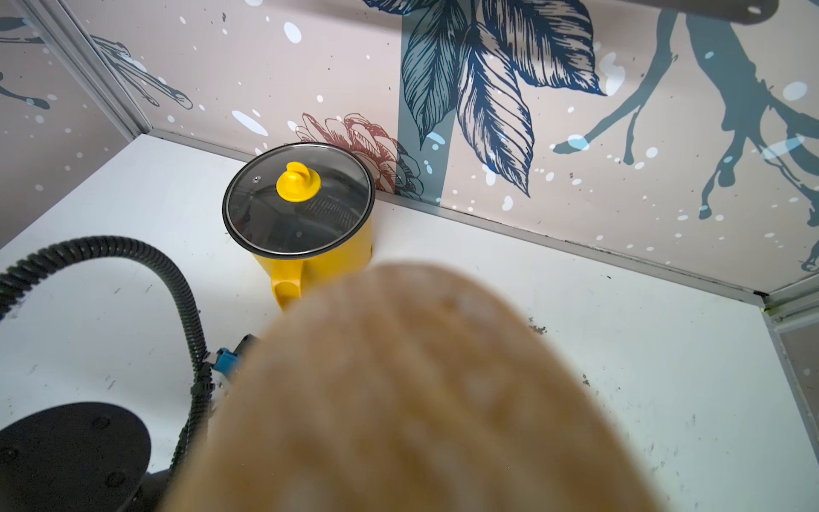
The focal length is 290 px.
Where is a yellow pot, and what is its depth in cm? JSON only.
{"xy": [300, 198], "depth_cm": 32.0}
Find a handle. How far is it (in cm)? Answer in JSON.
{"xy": [286, 276], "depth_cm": 29.4}
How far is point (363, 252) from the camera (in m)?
0.39
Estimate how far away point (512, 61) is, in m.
0.34
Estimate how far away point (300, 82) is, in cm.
43.7
